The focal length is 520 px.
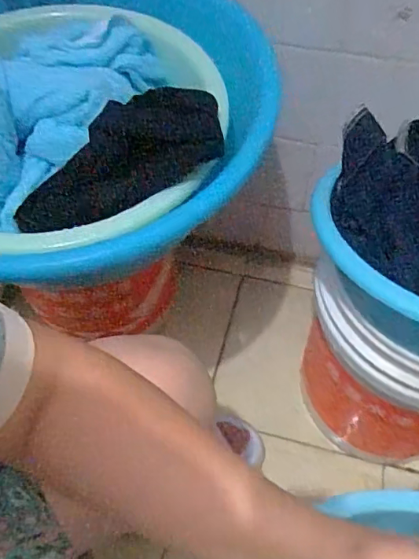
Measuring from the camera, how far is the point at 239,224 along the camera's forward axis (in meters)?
0.996

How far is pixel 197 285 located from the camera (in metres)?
1.083

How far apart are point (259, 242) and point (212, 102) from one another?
53.3cm

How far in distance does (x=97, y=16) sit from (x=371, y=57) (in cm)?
36.1

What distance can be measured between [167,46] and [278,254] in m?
0.519

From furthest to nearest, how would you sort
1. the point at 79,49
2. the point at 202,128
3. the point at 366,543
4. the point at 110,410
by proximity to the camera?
the point at 79,49 → the point at 202,128 → the point at 110,410 → the point at 366,543

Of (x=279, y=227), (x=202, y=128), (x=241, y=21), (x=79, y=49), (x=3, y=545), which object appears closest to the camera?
(x=3, y=545)

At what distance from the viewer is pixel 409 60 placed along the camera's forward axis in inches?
27.40

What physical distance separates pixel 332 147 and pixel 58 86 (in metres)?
0.436

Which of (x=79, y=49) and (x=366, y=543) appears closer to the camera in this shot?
(x=366, y=543)

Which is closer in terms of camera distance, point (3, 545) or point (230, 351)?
point (3, 545)

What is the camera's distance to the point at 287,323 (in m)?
1.010

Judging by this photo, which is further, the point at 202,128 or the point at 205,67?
the point at 205,67

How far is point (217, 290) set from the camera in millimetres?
1081

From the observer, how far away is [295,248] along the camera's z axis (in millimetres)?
999

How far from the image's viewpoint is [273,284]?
3.446 ft

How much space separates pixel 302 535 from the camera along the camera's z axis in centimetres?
28.5

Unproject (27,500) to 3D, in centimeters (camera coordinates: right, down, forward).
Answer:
(-13.1, 16.0, 37.0)

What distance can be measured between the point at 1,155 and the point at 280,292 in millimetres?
659

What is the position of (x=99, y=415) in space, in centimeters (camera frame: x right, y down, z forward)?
(-6.7, 8.3, 31.3)

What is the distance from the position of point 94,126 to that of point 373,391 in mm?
442

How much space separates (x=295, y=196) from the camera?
0.915 metres

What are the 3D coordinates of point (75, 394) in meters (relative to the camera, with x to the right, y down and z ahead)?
(-0.083, 0.071, 0.318)
